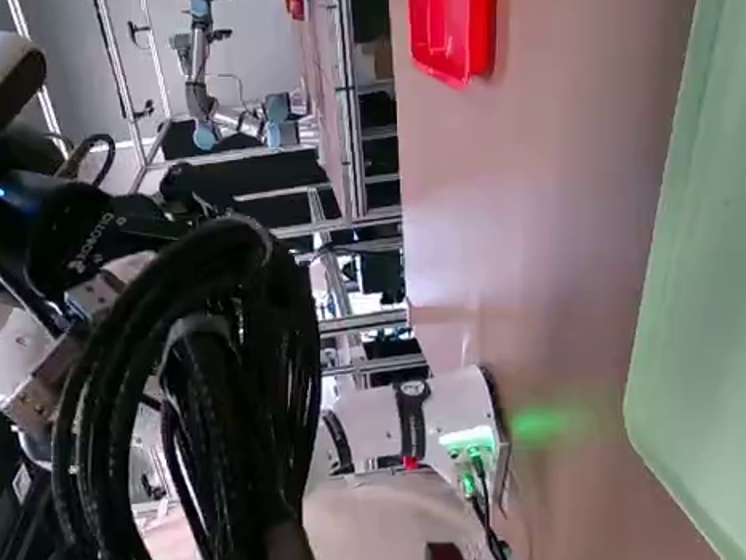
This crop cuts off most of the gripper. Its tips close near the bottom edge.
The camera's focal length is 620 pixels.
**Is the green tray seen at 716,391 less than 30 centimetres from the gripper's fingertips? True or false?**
false

